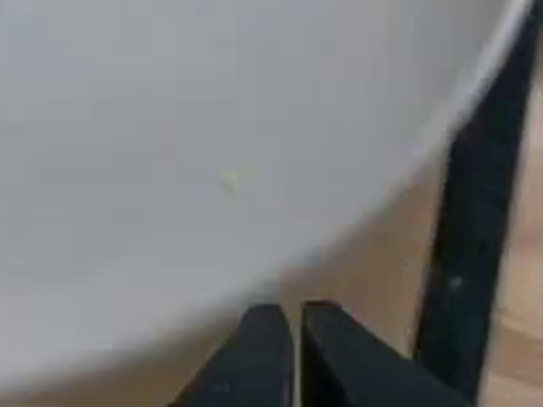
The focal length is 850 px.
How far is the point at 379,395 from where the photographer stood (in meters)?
0.079

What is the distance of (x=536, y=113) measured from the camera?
333mm

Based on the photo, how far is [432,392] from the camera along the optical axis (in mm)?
80

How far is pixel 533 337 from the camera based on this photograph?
309 mm
